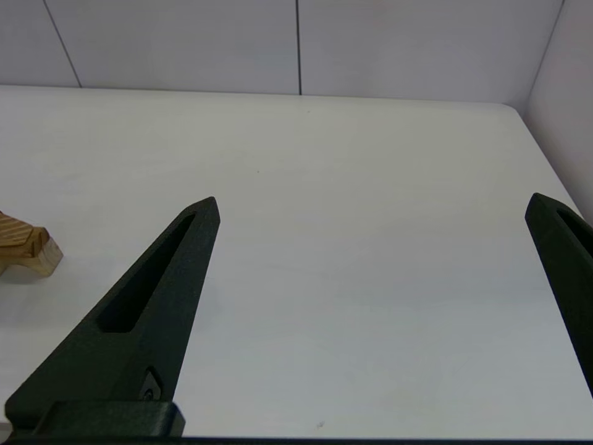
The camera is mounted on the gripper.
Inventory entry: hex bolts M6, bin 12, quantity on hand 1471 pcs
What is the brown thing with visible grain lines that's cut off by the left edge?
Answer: A piece of wood, perhaps a block.
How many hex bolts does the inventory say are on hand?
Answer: The inventory lists 1471 pieces on hand.
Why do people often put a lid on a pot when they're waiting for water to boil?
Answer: A lid traps heat and steam, so the water boils faster and uses less energy.
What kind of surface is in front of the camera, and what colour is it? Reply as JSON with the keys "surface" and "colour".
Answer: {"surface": "smooth, flat tabletop", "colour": "white"}
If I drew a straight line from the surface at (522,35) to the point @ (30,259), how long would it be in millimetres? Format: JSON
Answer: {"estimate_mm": 720}
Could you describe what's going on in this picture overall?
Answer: Two dark gripper fingers reach in from the lower left and the right over a mostly empty, pale work area. Part of a wooden object pokes in at the left edge, and light grey panels stand around the back and right side.
